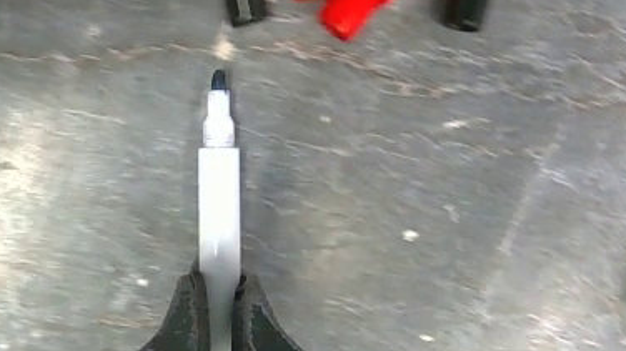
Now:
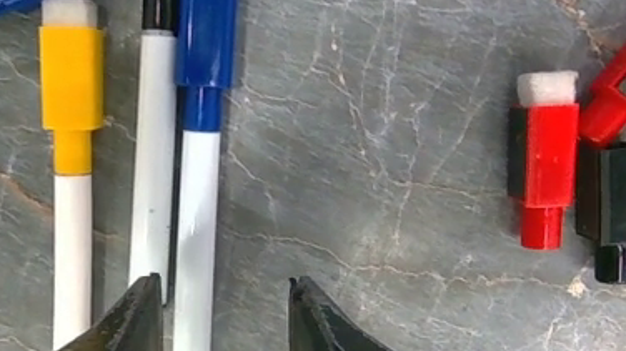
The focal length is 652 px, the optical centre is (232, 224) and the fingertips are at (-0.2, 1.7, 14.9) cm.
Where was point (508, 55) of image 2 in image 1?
out of view
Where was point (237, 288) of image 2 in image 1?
out of view
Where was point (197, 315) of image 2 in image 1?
out of view
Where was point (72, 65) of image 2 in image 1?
out of view
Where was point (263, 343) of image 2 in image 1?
out of view
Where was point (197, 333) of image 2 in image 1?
out of view
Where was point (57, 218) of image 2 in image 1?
out of view
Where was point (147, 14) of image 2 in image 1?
out of view
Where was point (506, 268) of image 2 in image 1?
[139, 37]
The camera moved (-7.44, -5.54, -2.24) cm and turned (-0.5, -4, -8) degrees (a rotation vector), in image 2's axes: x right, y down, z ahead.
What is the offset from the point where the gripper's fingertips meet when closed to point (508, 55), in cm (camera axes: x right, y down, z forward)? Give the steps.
Match in image 1: out of view, so can't triangulate
Depth by eye: about 15.5 cm
Right of the camera = (x - centre x) * depth / focal length = (508 - 232) * 15.5 / 652 = 6.6 cm
Down from the camera = (y - centre y) * depth / focal length = (55 - 224) * 15.5 / 652 = -4.0 cm
From the fingertips = (right, down, depth) - fingertips = (6.6, -4.0, 15.5) - (-0.2, 1.7, 14.9) = (6.8, -5.7, 0.6) cm
Between the fingers? no
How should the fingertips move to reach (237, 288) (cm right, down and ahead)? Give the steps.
Match in image 1: out of view, so can't triangulate
Depth by eye: about 17.1 cm
Right of the camera = (x - centre x) * depth / focal length = (237 - 232) * 17.1 / 652 = 0.1 cm
Down from the camera = (y - centre y) * depth / focal length = (288 - 224) * 17.1 / 652 = 1.7 cm
From the fingertips = (right, down, depth) - fingertips = (0.1, 1.7, 17.1) - (-0.2, 1.7, 14.9) = (0.3, 0.0, 2.2) cm
Between the fingers? maybe
